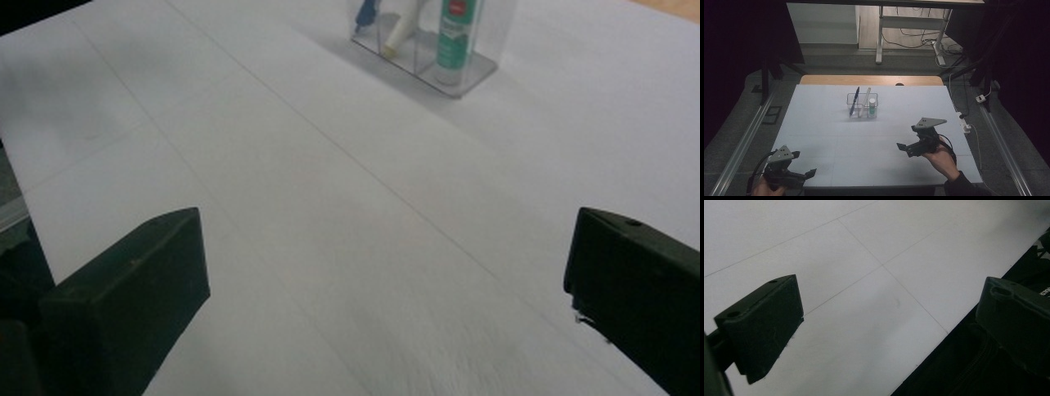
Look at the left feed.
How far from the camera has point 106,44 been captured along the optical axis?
1.230ft

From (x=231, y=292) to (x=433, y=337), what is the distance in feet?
0.386

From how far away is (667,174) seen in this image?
231 millimetres

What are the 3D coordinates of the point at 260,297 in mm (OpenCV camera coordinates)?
(-52, 58, 213)

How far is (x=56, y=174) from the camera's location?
0.282 m

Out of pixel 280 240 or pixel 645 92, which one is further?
pixel 645 92

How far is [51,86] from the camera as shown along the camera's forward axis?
34.3cm

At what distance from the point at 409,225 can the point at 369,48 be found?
7.09 inches

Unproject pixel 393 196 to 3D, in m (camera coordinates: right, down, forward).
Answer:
(0.028, -0.001, 0.242)

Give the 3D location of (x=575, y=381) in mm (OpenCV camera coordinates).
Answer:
(109, 88, 174)

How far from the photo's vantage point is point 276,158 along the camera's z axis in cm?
27.0

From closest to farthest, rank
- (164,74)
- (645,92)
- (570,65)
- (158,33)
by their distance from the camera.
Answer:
(645,92), (570,65), (164,74), (158,33)

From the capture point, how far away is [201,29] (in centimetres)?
37.5

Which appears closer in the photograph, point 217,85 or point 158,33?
point 217,85

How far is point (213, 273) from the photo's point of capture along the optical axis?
223 mm

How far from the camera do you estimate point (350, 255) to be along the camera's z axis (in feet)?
0.727

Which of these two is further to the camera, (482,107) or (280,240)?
(482,107)

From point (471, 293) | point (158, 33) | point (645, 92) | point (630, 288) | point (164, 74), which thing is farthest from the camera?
point (158, 33)

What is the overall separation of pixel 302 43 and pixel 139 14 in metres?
0.205

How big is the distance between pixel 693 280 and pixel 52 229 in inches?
12.90

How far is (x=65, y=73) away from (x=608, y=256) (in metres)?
0.453

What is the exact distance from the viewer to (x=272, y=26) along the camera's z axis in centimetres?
36.6

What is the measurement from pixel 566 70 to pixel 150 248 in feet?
1.073
